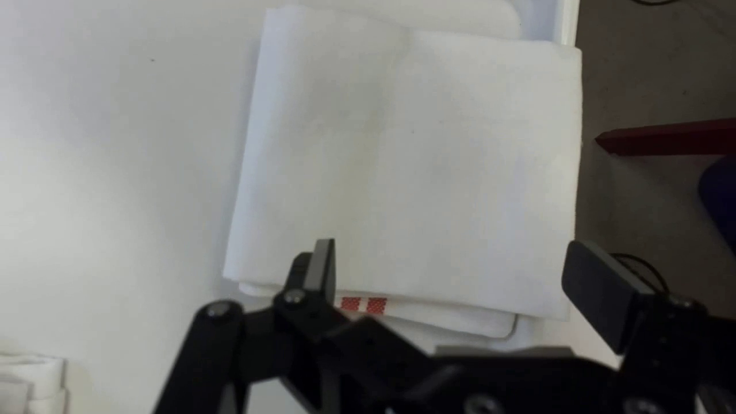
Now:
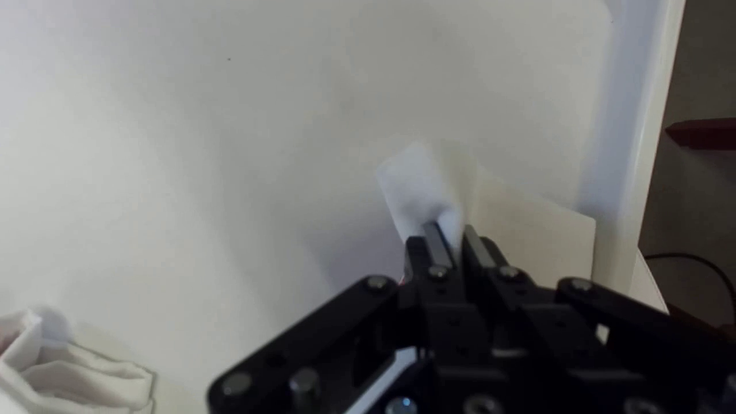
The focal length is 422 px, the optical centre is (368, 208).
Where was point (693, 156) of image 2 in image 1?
[620, 162]
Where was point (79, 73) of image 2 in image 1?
out of view
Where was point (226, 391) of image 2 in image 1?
on the gripper
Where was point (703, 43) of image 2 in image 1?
[623, 59]
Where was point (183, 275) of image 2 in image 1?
[98, 262]
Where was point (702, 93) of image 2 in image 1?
[625, 104]
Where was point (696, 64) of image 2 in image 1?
[619, 78]
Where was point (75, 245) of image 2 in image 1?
out of view
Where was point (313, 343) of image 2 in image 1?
on the gripper
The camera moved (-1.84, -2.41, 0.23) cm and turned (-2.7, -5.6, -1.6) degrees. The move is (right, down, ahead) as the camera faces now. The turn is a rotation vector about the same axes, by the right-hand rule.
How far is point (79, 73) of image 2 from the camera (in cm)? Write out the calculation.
Match in image 1: out of view, so can't triangulate
Depth by eye: about 23.6 cm
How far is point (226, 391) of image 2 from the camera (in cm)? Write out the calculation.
Match in image 1: it moves with the camera, so can't triangulate
Depth by eye: about 8.3 cm
